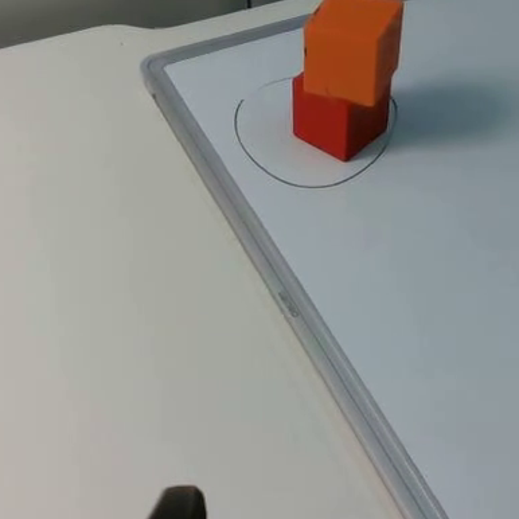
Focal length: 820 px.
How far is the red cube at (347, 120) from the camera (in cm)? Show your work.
True span: about 6.9 cm
Opposite edges: (293, 112), (386, 127)
Span in pixels = sqrt((386 - 293)^2 + (127 - 112)^2) = 94 px
Distance = focal length * true span / span in pixels = 820 * 6.9 / 94 = 60.2 cm
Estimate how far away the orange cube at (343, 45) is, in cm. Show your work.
True span: about 6.2 cm
Opposite edges: (304, 40), (398, 54)
Span in pixels = sqrt((398 - 304)^2 + (54 - 40)^2) = 95 px
Distance = focal length * true span / span in pixels = 820 * 6.2 / 95 = 53.5 cm
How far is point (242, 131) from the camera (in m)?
0.620
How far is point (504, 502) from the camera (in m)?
0.413
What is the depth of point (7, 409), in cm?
46.7
